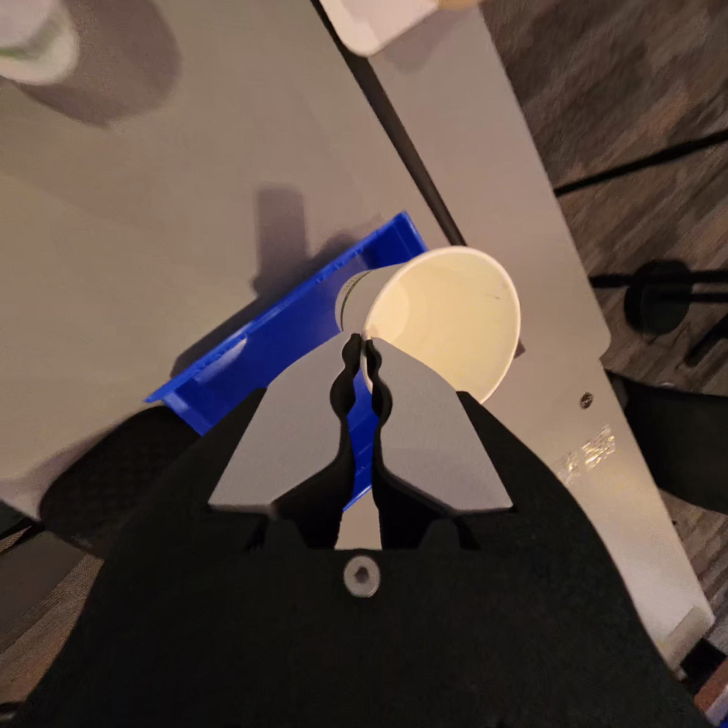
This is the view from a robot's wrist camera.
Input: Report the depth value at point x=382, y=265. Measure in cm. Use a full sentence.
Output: Measured from the camera, point x=382, y=265 is 37.2 centimeters away.
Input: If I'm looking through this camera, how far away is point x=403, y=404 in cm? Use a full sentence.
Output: Point x=403, y=404 sits 8.9 centimeters from the camera.
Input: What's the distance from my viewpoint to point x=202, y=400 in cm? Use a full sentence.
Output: Point x=202, y=400 lies at roughly 33.5 centimeters from the camera.
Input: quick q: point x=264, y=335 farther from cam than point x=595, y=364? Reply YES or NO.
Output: NO
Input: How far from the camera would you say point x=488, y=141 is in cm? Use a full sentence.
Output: The distance between the lens and point x=488, y=141 is 39.7 centimeters.
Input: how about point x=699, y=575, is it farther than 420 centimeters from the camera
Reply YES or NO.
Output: NO
